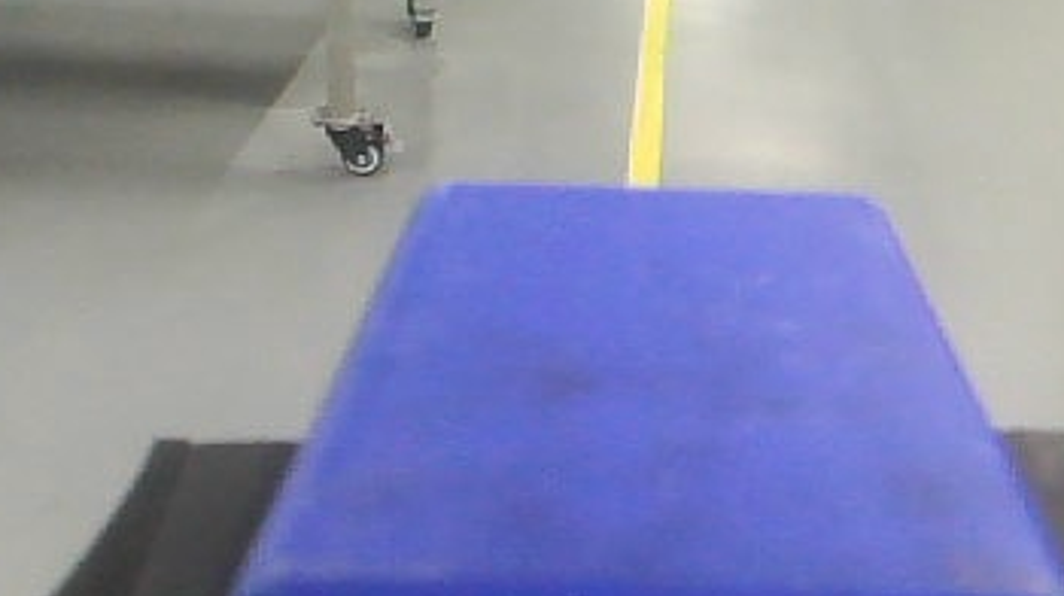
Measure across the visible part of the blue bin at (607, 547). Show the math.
Real span ≈ 4.1 cm
Edge pixels: (253, 547), (1056, 547)
Span in pixels = 1056 − 253 = 803 px
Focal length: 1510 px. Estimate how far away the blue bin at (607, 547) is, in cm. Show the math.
Distance = focal length × real span ÷ span in pixels = 1510 × 4.1 ÷ 803 = 7.7 cm
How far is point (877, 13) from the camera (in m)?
3.352
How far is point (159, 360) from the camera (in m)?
1.904
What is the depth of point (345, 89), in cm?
243.5
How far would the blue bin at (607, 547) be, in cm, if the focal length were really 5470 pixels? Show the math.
Distance = focal length × real span ÷ span in pixels = 5470 × 4.1 ÷ 803 = 27.9 cm
